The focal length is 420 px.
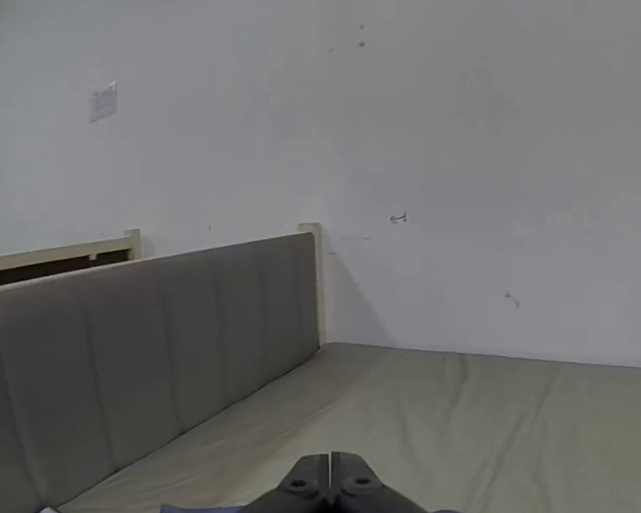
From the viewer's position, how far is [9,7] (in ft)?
7.678

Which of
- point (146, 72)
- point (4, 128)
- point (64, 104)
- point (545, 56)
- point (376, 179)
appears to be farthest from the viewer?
point (4, 128)

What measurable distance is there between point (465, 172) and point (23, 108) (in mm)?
2671

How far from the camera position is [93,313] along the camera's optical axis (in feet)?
2.010

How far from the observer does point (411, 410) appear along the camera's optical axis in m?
0.837

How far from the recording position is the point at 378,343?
1.302 metres

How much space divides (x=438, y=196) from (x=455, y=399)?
570 millimetres

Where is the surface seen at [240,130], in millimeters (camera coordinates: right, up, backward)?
(-284, 447, -1445)

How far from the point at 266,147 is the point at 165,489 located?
110.7 cm

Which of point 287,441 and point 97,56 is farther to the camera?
point 97,56

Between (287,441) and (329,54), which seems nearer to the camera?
(287,441)

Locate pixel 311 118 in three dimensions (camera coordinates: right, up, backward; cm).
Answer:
(-2.9, 44.2, -131.5)

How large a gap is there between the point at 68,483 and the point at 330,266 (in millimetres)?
980

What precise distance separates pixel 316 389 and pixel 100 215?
1492 mm

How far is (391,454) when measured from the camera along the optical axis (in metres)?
0.679

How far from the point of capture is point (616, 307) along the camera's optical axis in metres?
0.961

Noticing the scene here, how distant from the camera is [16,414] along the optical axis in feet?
1.562

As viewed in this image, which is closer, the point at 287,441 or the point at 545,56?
the point at 287,441

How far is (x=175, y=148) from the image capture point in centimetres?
159.9

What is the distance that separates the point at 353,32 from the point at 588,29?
70.1 centimetres

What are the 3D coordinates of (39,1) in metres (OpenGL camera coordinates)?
(-1.865, 1.734, -2.094)

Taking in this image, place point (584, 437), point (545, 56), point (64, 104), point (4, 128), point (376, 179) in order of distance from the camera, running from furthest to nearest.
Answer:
point (4, 128)
point (64, 104)
point (376, 179)
point (545, 56)
point (584, 437)

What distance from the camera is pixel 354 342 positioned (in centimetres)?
134.0
